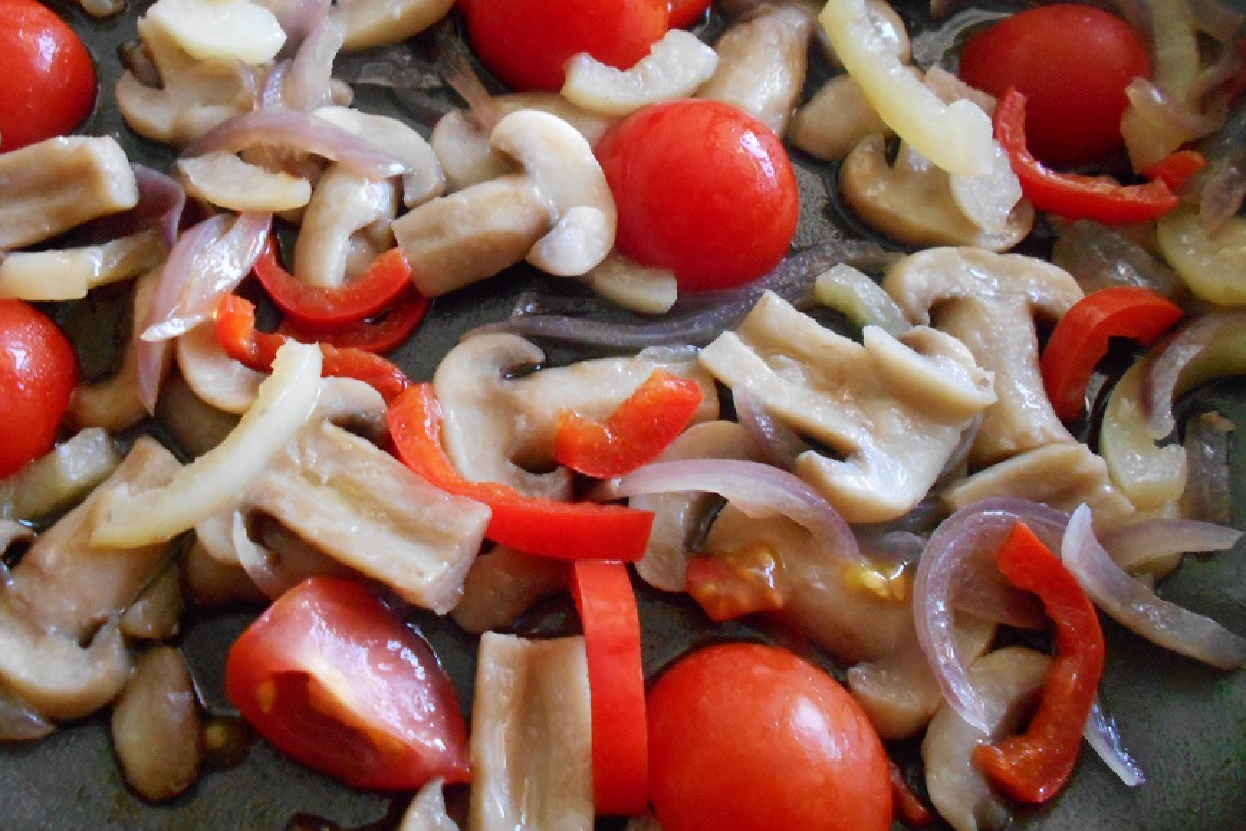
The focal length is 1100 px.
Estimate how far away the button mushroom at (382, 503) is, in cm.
16.2
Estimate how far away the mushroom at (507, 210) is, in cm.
17.9
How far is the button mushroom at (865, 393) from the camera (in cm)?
16.8
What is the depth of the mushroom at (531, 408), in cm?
17.2
